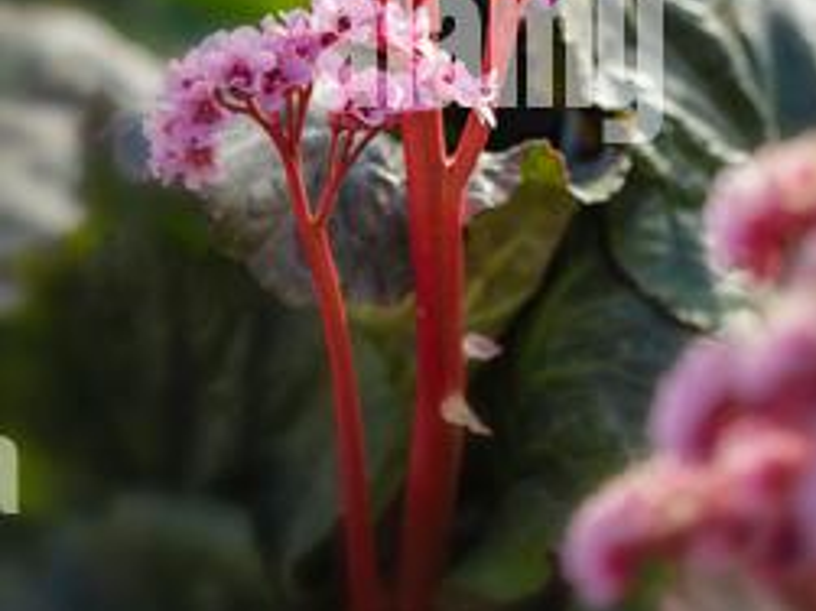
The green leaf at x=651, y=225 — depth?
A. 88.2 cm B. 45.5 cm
A
